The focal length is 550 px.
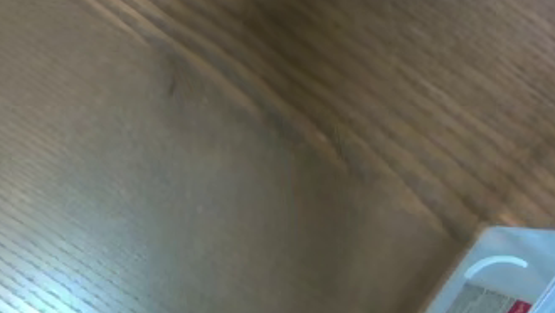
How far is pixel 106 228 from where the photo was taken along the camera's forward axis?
30.2 cm

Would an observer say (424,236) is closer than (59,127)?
No

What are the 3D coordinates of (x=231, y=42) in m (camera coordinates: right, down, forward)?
(-0.028, -0.065, 0.321)

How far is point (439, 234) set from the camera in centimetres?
35.1

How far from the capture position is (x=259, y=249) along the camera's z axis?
1.064ft

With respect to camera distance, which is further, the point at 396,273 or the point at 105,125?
the point at 396,273

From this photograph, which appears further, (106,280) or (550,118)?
(550,118)

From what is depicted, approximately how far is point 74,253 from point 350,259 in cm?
16.4

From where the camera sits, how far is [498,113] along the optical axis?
36.1 cm

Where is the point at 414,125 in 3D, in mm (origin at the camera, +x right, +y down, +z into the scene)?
(79, -18, 348)

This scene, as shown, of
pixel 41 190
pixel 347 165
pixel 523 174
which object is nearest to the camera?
pixel 41 190

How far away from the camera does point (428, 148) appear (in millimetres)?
350

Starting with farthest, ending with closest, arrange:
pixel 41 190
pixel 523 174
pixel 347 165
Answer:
1. pixel 523 174
2. pixel 347 165
3. pixel 41 190

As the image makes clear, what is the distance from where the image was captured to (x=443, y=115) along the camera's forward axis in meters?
0.352

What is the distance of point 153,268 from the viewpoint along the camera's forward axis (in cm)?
30.9

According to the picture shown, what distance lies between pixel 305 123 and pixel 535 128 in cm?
14.3

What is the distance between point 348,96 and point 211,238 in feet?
0.381

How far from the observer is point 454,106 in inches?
13.93

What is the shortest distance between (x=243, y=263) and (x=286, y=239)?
0.029 meters

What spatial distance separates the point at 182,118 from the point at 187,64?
3.1 cm

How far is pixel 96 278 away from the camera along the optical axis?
301 mm

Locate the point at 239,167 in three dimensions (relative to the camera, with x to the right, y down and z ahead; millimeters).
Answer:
(-23, 7, 322)

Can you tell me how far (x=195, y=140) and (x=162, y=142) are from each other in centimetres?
2.0
